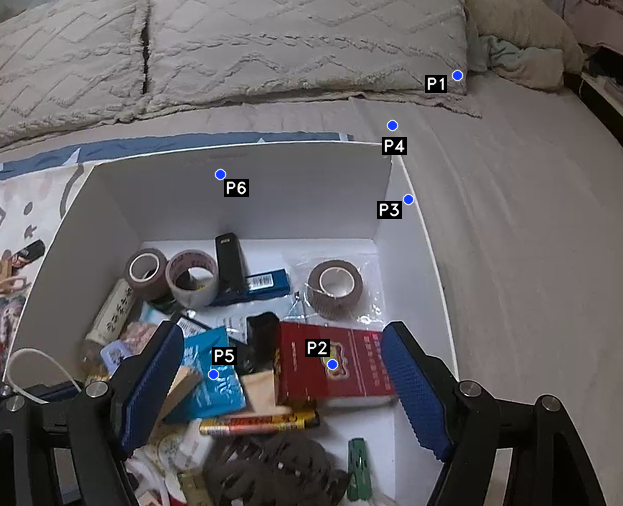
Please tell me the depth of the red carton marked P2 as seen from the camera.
19.8 cm.
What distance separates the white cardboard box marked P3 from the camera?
20.1 cm.
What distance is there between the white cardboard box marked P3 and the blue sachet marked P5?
18.0 cm.
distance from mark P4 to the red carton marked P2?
40.8 cm.
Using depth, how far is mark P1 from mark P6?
53.8 cm.
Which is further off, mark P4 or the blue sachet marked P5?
Mark P4.
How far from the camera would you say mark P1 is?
50.3 cm.
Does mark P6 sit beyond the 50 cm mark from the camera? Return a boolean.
False
